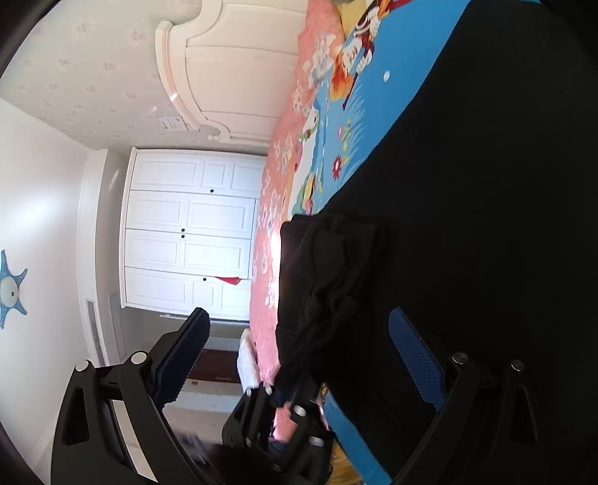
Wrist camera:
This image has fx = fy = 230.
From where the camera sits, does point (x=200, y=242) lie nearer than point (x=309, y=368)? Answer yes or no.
No
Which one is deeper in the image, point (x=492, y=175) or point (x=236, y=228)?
Point (x=236, y=228)
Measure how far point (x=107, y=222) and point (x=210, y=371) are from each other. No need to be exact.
Roughly 2.5 metres
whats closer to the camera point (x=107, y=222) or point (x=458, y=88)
Point (x=458, y=88)
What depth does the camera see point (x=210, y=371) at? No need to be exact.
Roughly 2.9 metres
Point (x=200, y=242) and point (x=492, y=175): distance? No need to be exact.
Roughly 2.4 metres
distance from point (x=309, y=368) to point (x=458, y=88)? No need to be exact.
Roughly 0.2 metres
